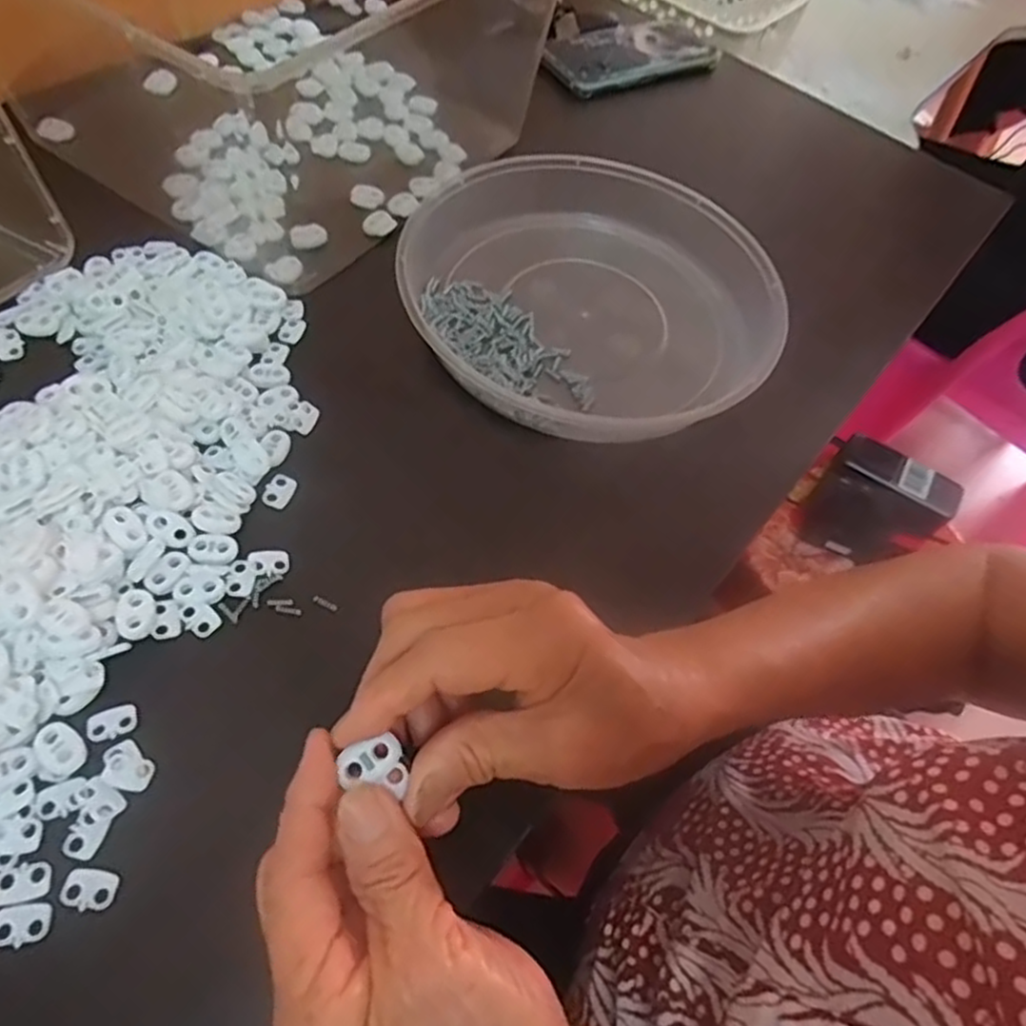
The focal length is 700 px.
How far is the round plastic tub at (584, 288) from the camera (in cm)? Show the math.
Edge pixels: (400, 298), (787, 298)
Real span ~ 24.0 cm
Span in the image = 787 - 400 = 387 px
Distance from the camera = focal length * real span / span in the image = 700 * 24.0 / 387 = 43.4 cm
